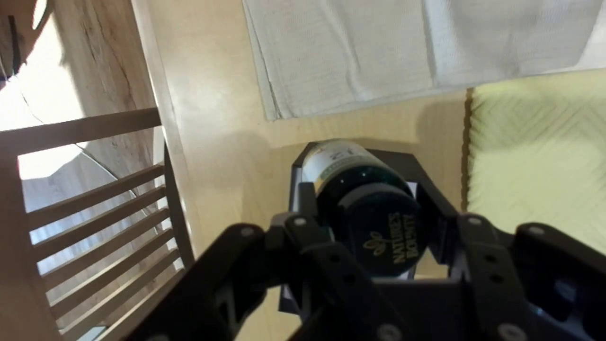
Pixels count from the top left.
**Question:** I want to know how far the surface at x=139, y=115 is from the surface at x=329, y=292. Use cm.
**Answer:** 58.6 cm.

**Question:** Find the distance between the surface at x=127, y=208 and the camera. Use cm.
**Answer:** 60.8 cm.

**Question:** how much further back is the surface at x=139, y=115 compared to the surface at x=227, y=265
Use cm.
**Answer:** 48.4 cm.

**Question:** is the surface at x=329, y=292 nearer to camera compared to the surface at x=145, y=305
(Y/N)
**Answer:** Y.

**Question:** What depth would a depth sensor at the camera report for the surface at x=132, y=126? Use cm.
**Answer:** 56.8 cm.

